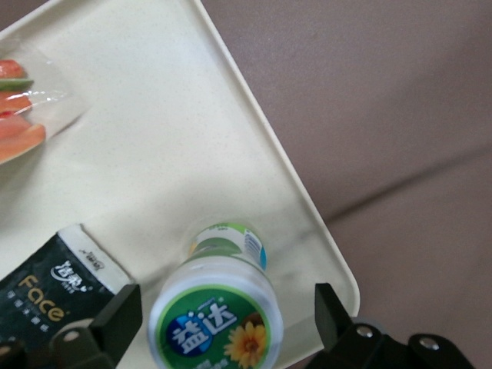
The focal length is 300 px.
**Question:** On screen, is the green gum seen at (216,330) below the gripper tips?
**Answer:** Yes

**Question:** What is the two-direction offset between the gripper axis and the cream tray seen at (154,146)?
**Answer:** Left: 5.1 cm, then up: 7.3 cm

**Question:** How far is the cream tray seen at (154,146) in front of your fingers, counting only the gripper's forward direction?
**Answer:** About 4.1 cm

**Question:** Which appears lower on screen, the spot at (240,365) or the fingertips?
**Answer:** The spot at (240,365)

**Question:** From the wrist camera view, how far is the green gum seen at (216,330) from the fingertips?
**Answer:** About 3.9 cm

